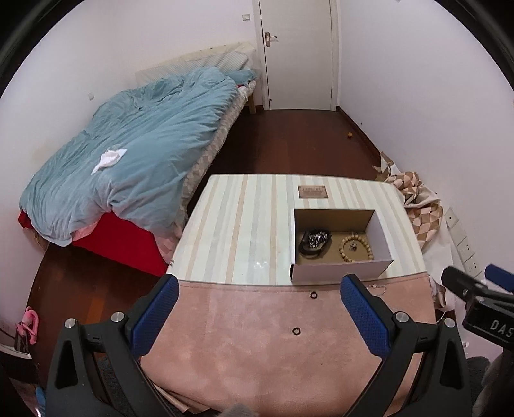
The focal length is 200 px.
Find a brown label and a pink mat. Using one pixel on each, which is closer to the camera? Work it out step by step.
Brown label: pixel (312, 191), depth ≈ 50.0 cm
Pink mat: pixel (257, 337), depth ≈ 28.4 cm
Depths: 28.4 < 50.0
Closer: pink mat
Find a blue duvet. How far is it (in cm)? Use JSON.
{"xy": [128, 154], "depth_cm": 43.6}
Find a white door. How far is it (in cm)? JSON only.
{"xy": [299, 55], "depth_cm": 164.3}
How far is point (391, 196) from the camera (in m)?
0.467
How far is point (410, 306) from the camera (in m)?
0.270
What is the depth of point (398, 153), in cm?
102.2
